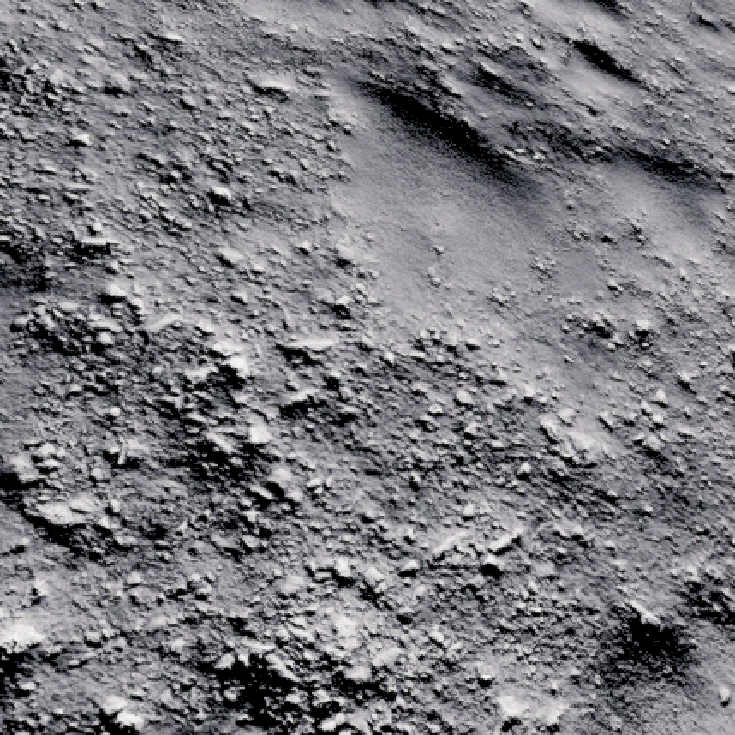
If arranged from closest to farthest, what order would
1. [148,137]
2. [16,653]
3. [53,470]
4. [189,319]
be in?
[16,653] < [53,470] < [189,319] < [148,137]

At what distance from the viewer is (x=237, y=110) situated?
9.38 feet

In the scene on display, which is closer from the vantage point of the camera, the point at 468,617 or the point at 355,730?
the point at 355,730

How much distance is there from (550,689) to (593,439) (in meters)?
1.02

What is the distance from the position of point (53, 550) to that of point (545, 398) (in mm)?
1925

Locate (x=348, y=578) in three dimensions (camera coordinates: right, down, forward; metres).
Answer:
(-0.05, 0.72, 1.94)

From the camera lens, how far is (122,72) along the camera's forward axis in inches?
110

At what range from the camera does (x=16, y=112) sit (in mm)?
2550

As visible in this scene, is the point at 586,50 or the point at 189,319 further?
the point at 586,50

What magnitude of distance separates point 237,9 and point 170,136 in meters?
1.16

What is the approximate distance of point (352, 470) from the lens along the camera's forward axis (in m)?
2.12

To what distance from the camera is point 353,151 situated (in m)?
2.91

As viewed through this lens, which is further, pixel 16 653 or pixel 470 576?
pixel 470 576

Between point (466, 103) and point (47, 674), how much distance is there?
11.1 feet

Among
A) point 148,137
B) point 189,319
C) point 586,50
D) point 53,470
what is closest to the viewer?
point 53,470

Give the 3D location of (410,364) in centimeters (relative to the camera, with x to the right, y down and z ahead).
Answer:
(20, -2, 239)

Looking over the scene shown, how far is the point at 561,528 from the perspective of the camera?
2175mm

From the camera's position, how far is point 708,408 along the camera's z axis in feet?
8.65

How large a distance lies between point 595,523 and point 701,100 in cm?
393

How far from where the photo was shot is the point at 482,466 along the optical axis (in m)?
2.24

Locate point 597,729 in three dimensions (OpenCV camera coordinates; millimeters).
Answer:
(798, 1242, 1855)

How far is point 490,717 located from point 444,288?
5.68 feet

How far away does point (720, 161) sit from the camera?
12.4 ft
